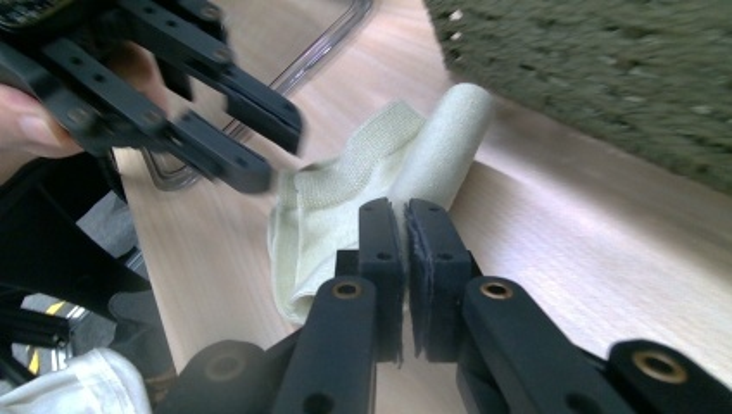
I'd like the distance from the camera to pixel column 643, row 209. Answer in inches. ~4.9 inches.
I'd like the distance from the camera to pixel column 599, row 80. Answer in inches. ~4.8 inches.
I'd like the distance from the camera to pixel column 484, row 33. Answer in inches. ~5.9 inches.
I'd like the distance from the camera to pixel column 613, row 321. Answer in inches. ~4.5 inches.
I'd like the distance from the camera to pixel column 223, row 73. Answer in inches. ~6.0 inches.
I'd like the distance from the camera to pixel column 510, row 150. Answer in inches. ~6.2 inches.
